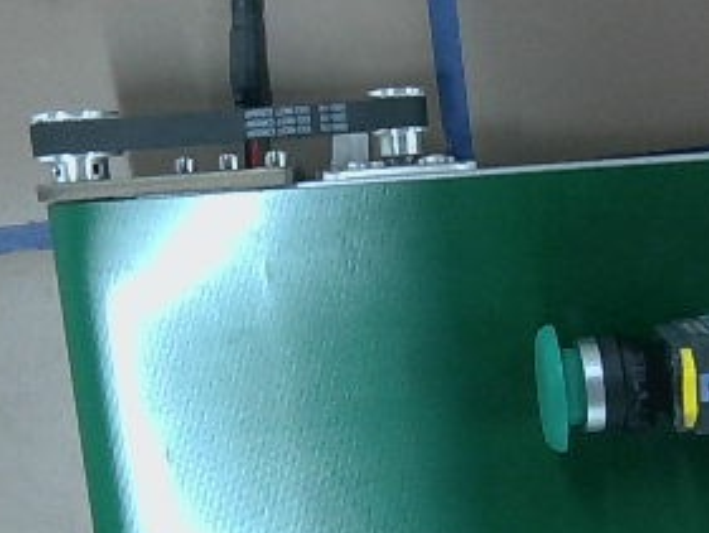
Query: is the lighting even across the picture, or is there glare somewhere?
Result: strong glare on the left
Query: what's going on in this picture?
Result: a push button with a mushroom-shaped green head lies on a shiny green surface, with a black toothed-looking belt running around two metal pulleys along the top edge and blue tape on the floor behind.
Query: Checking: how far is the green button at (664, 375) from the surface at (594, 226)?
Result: 2.1 in.
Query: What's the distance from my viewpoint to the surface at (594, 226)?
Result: 14.1 in.
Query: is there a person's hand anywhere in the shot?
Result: no, there's no hand in view.
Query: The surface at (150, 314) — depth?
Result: 14.6 in.
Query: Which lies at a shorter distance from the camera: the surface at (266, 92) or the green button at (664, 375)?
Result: The green button at (664, 375).
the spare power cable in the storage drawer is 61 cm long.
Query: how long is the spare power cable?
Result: 61 cm
